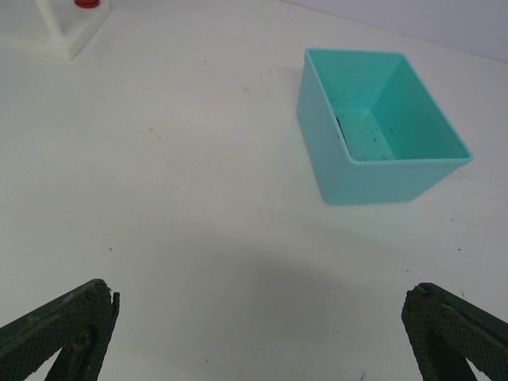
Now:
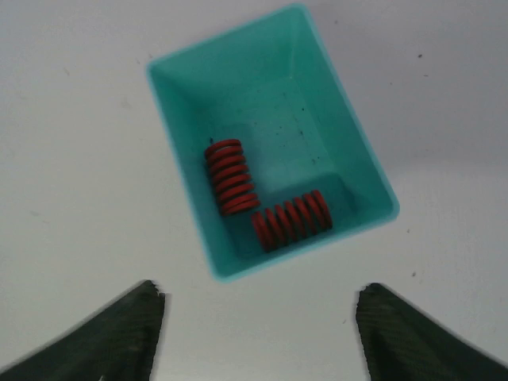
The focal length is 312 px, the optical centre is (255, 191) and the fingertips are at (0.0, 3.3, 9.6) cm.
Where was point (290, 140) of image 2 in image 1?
[367, 141]
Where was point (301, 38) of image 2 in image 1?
[395, 74]
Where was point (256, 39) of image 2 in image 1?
[369, 65]
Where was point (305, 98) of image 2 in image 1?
[379, 121]
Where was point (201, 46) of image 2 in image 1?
[340, 52]
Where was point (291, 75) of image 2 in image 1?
[369, 108]
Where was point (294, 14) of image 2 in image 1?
[397, 58]
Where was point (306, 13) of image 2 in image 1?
[406, 57]
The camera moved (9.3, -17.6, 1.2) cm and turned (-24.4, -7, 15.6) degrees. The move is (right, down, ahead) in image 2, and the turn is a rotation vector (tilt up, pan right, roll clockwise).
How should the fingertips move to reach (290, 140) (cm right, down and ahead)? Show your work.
In image 1: (367, 141)
Lens distortion: small
Without the rotation = (367, 141) rotated by (24.4, 7, -15.6) degrees = (398, -68)
Disparity in y = -68 - 140 = -208 px
Pixels from centre = -68 - 191 = -259 px
Depth = (focal length * move down - pixels from centre * move ahead) / disparity = (312 * (-17.6) - (-259) * 1.2) / (-208) = (-5491.2 - (-310.8)) / (-208) = -5180.4 / (-208) = 24.9 cm
Right of the camera = (x - centre x) * depth / focal length = (290 - 255) * 24.9 / 312 = 2.8 cm
Down from the camera = (y - centre y) * depth / focal length = (140 - 191) * 24.9 / 312 = -4.1 cm
From the fingertips = (right, down, depth) - fingertips = (2.8, -4.1, 24.9) - (0.0, 3.3, 9.6) = (2.8, -7.4, 15.3) cm
Between the fingers? no
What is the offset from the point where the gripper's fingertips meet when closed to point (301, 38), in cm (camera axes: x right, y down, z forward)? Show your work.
In image 1: (395, 74)
Lens distortion: small
Without the rotation = (395, 74) rotated by (24.4, 7, -15.6) degrees = (430, -202)
Disparity in y = -202 - 38 = -240 px
Pixels from centre = -202 - 191 = -393 px
Depth = (focal length * move down - pixels from centre * move ahead) / disparity = (312 * (-17.6) - (-393) * 1.2) / (-240) = (-5491.2 - (-471.6)) / (-240) = -5019.6 / (-240) = 20.9 cm
Right of the camera ≈ 3.1 cm
Down from the camera ≈ -10.4 cm
From the fingertips = (right, down, depth) - fingertips = (3.1, -10.4, 20.9) - (0.0, 3.3, 9.6) = (3.1, -13.7, 11.3) cm
Between the fingers? no
